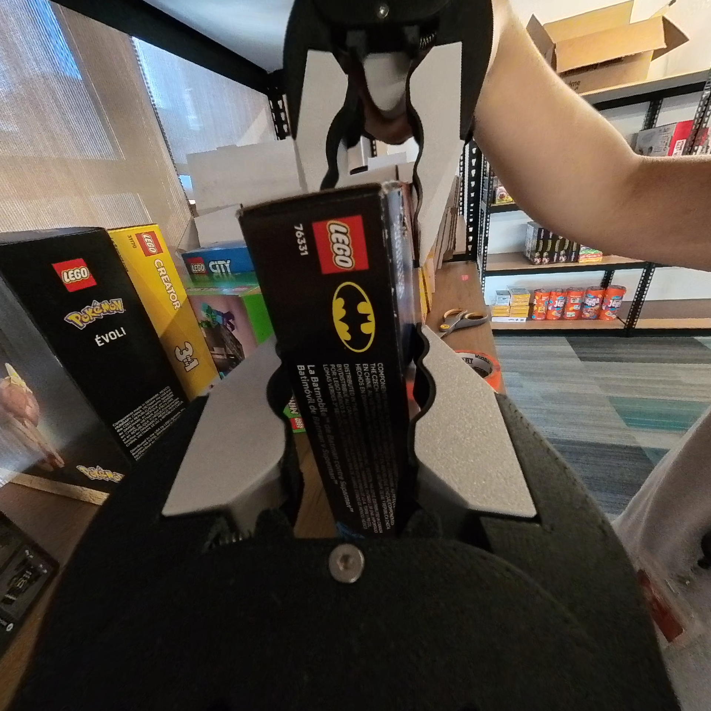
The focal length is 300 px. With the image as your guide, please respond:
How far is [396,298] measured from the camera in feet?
0.301

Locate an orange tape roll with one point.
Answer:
(481, 365)

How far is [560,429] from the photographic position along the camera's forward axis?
183.9cm

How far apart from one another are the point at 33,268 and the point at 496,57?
1.170ft

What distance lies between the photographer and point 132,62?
51.7 cm

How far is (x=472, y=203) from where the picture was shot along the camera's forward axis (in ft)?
3.057

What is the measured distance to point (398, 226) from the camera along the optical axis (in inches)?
3.80

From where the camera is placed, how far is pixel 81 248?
217 mm

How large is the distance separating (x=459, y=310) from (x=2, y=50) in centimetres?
78.8

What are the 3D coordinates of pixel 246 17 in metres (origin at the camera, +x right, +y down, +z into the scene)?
(-0.223, -0.688, 0.608)

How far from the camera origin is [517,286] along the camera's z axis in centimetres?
309.1

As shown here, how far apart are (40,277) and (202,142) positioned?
26.71 inches

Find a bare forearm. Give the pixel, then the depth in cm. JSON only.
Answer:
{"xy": [577, 173], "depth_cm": 27.1}

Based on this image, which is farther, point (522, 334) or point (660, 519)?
point (522, 334)

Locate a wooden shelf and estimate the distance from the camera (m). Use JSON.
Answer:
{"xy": [453, 292], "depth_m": 0.760}

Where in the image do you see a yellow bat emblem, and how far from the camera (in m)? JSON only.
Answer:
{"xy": [346, 307], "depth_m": 0.095}

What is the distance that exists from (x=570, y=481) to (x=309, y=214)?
0.304ft

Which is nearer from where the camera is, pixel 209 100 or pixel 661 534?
pixel 661 534

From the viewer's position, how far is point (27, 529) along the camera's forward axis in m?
0.312

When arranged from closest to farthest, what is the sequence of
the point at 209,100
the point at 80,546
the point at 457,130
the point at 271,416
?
1. the point at 80,546
2. the point at 271,416
3. the point at 457,130
4. the point at 209,100

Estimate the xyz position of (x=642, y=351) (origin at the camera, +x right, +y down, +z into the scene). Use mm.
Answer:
(2322, -31, 2415)
